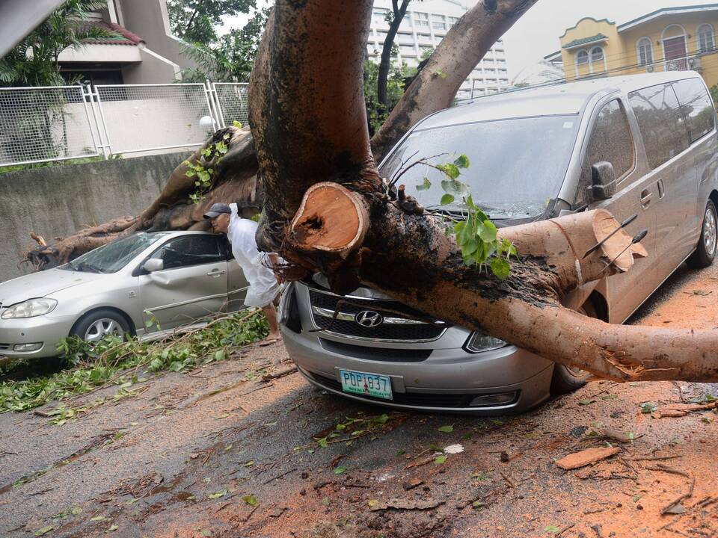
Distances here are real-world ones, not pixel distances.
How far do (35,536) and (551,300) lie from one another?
125 inches

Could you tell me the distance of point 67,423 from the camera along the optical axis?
19.2 feet

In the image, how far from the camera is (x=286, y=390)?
17.9 feet

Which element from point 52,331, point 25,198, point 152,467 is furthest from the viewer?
point 25,198

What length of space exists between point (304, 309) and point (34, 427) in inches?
122

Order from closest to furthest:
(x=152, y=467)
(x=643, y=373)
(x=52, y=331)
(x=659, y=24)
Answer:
1. (x=643, y=373)
2. (x=152, y=467)
3. (x=52, y=331)
4. (x=659, y=24)

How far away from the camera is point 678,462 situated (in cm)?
325

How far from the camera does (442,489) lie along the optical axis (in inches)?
133

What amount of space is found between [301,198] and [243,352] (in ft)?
13.4

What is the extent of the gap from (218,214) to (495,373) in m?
4.42

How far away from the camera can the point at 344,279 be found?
3.45 metres

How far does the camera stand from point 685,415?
374 cm

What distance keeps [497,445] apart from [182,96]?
42.3ft

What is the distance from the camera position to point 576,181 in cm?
437

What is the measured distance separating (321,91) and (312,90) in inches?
1.7

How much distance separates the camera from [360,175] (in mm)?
3346

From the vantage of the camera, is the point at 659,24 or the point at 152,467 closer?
the point at 152,467

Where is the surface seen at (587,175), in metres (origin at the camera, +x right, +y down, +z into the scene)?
(1.55, -0.63, 4.50)

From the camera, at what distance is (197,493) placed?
12.9ft

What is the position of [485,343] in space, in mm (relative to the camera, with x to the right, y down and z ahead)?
(707, 418, 3732)

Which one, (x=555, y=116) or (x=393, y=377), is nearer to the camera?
(x=393, y=377)

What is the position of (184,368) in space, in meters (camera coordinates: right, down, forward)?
(-1.82, 1.03, 6.96)

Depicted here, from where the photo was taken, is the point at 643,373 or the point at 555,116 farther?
the point at 555,116
